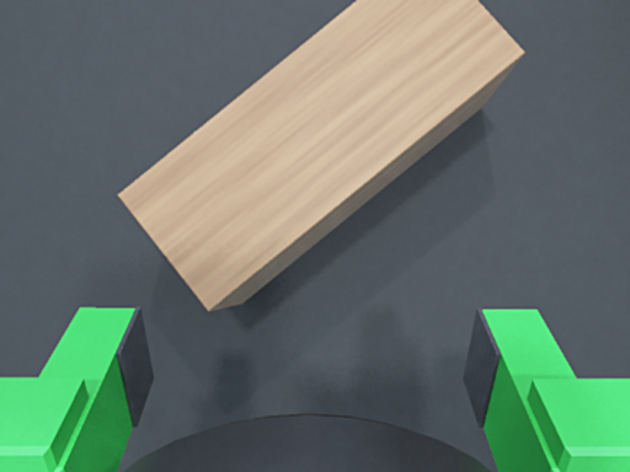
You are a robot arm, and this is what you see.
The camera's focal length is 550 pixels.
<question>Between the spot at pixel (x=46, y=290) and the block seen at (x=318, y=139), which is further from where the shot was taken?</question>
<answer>The spot at pixel (x=46, y=290) is more distant.</answer>
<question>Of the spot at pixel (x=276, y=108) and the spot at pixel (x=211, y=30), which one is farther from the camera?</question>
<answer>The spot at pixel (x=211, y=30) is farther.</answer>
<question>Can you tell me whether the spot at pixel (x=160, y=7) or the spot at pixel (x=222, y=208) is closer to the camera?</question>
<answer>The spot at pixel (x=222, y=208) is nearer.</answer>
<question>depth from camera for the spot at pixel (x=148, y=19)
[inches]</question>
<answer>Its depth is about 10.8 inches.</answer>
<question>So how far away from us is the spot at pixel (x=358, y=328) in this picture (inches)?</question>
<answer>Estimated at 10.1 inches.</answer>
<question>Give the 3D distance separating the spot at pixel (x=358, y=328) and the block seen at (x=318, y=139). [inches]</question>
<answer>3.9 inches or so.</answer>
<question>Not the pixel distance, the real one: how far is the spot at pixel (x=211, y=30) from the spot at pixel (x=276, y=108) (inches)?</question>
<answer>Estimated: 3.9 inches.</answer>
